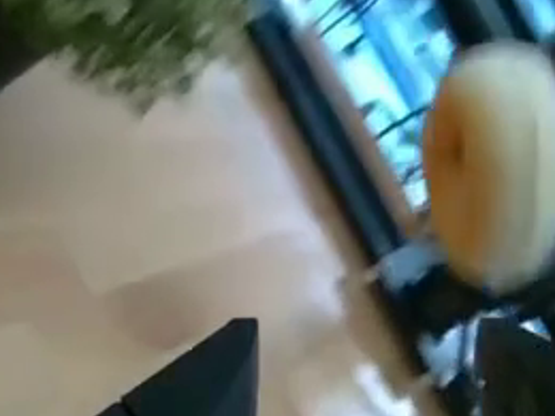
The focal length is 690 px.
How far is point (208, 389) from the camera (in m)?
0.078
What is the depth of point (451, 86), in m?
0.139
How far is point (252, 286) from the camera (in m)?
0.506
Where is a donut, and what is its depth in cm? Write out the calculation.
Pixel: (498, 124)
Edges: (488, 45), (512, 289)
Span in the image = sqrt((512 - 488)^2 + (289 - 45)^2) = 245 px
Real span ≈ 5.0 cm
Distance from the camera = focal length * real span / span in the image = 690 * 5.0 / 245 = 14.1 cm
